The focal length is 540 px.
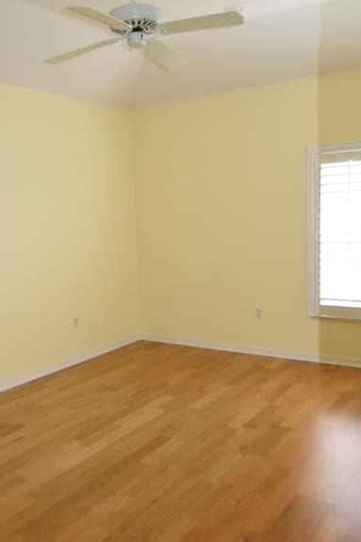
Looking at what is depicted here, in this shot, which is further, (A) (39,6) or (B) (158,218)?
(B) (158,218)

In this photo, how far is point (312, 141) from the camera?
16.9 feet

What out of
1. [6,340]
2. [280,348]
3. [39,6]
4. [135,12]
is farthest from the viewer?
[280,348]

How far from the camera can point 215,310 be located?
19.3 ft

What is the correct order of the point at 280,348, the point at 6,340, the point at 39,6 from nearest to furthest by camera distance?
the point at 39,6 < the point at 6,340 < the point at 280,348

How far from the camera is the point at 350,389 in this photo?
453 centimetres

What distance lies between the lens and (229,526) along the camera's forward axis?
2580 millimetres

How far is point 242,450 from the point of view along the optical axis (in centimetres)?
342

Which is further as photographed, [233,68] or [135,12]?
[233,68]

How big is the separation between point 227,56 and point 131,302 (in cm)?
282

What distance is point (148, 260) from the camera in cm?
631

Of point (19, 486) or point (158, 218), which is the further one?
point (158, 218)

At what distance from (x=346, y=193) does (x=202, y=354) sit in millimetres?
2135

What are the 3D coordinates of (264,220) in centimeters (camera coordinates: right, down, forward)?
(83, -49, 550)

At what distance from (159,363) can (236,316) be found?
97cm

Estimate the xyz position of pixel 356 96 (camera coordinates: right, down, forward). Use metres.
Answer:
(1.53, -1.51, 4.94)

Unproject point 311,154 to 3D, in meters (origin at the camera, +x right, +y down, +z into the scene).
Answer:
(1.20, -1.07, 5.17)

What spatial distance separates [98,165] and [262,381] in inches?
110

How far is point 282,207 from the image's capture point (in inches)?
212

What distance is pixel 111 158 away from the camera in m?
5.98

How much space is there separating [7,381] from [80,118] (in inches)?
106

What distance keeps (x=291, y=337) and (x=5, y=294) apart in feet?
9.17

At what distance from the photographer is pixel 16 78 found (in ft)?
15.4
